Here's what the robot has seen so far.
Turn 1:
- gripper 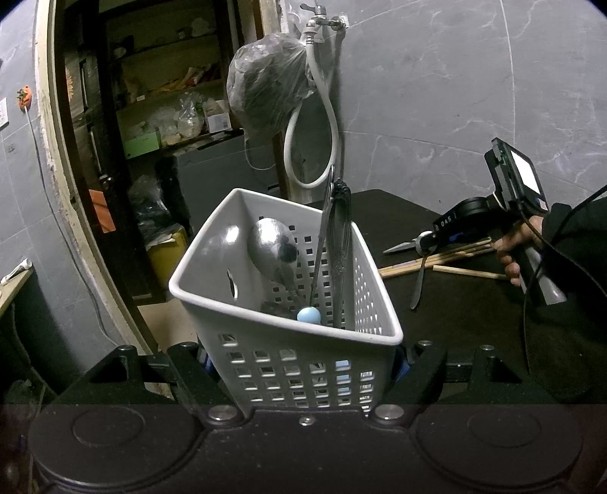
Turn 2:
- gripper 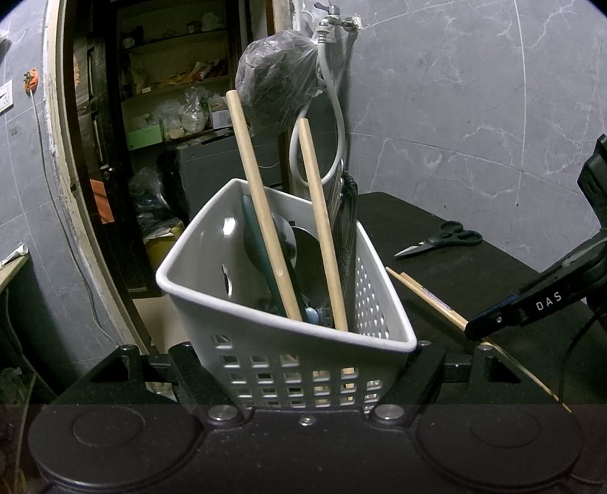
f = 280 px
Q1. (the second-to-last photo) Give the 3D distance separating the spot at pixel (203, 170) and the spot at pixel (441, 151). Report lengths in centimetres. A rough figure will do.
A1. 93 cm

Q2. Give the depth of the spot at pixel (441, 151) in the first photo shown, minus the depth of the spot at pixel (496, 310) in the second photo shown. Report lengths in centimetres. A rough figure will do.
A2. 28 cm

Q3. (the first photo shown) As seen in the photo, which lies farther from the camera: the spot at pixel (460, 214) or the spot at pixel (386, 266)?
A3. the spot at pixel (386, 266)

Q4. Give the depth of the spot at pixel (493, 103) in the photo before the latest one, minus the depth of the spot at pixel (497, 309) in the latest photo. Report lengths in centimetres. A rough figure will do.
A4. 12 cm

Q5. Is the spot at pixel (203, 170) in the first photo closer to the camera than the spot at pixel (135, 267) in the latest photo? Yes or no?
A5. yes

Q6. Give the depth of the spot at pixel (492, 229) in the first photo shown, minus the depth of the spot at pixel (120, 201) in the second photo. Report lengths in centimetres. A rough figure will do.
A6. -102 cm

